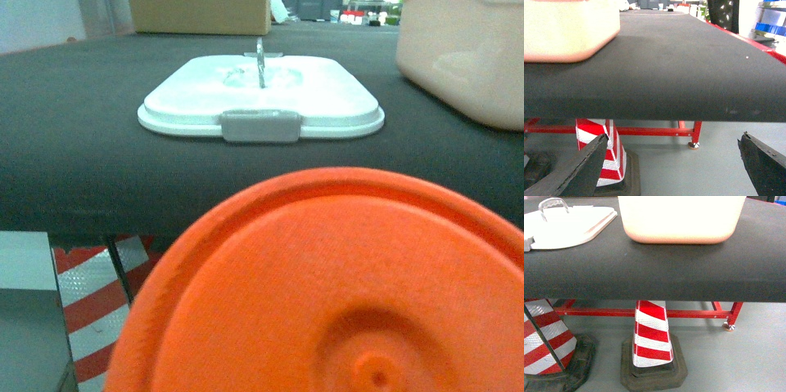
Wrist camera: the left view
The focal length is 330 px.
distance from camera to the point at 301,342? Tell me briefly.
Depth: 6.4 cm.
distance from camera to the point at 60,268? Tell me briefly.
Depth: 63.1 cm.
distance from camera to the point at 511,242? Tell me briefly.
Depth: 6.9 cm.
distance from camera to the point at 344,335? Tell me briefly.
Depth: 6.4 cm.
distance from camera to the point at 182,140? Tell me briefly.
Depth: 28.4 cm.
